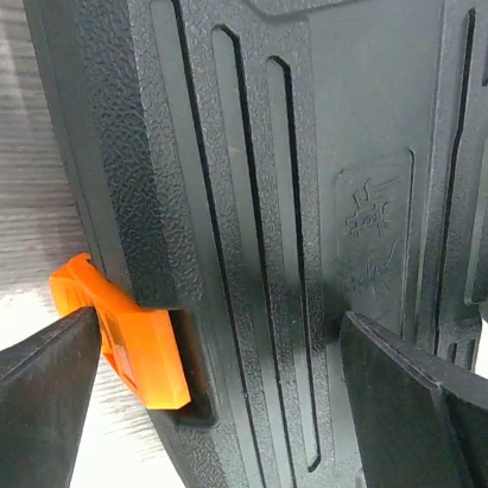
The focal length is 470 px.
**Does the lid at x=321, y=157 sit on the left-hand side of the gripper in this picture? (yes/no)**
No

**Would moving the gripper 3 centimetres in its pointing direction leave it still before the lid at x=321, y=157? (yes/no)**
No

